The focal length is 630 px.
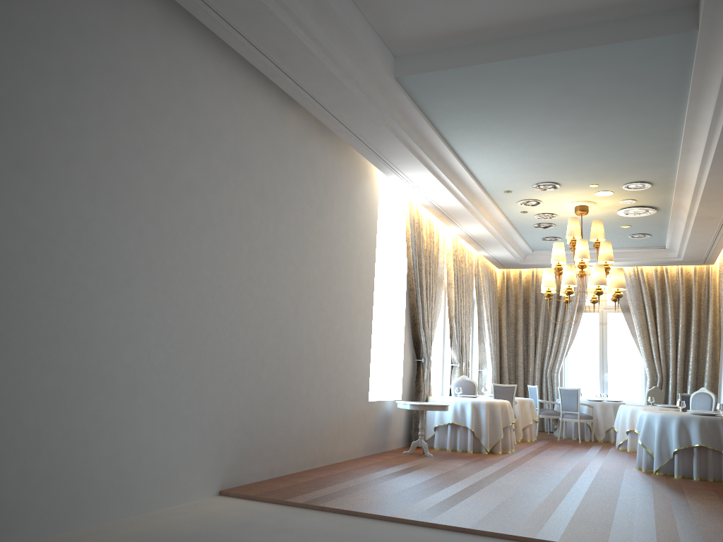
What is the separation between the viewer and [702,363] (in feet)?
47.1

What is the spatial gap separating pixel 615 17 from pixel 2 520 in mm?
6361

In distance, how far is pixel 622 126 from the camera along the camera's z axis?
7.72m

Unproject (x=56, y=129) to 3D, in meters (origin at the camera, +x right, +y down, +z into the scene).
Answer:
(-2.09, -0.97, 4.28)

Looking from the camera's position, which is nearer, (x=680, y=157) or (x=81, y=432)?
(x=81, y=432)

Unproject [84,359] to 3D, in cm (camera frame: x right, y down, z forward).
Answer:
(-197, 63, 446)

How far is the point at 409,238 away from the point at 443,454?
3.51m

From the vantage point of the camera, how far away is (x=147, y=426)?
502cm

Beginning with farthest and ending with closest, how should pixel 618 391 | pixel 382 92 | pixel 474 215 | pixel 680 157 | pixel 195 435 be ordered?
pixel 618 391 > pixel 474 215 > pixel 680 157 > pixel 382 92 > pixel 195 435

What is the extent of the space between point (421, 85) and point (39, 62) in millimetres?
3968

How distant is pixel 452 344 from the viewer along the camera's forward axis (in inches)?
501

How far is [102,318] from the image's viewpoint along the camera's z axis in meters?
4.61

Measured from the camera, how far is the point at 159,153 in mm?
5205

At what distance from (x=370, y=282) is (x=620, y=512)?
4.56 meters

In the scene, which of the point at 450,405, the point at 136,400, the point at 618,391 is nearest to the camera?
the point at 136,400

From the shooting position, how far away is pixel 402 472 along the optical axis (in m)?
7.57

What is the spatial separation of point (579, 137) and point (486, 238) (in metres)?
4.94

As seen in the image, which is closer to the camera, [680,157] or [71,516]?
[71,516]

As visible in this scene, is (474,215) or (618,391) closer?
(474,215)

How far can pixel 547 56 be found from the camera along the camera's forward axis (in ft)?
20.2

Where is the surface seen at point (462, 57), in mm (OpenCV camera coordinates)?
(1040, -2208, 6473)

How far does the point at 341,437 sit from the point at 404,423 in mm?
2392

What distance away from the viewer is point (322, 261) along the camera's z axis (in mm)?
7816
